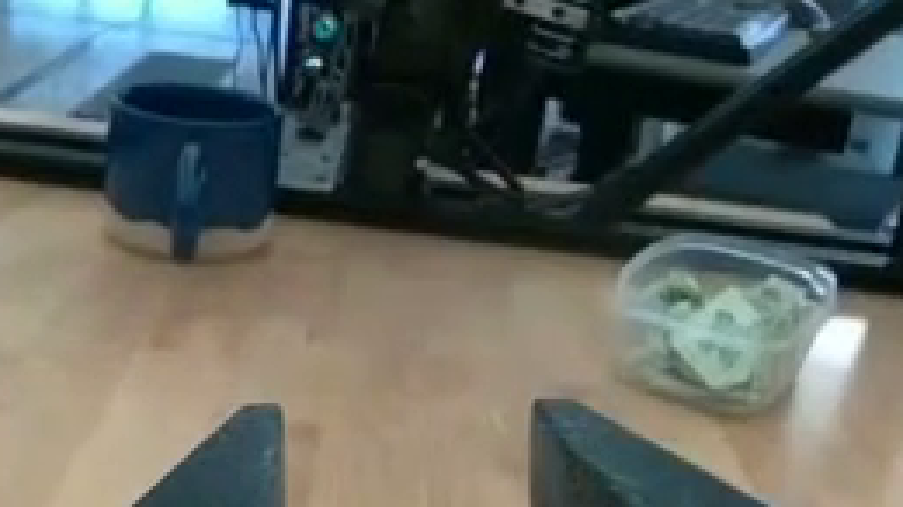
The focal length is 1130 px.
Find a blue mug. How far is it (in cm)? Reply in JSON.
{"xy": [192, 144], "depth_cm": 62.2}
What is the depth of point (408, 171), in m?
0.769
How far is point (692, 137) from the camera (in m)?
0.734
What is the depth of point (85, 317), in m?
0.572
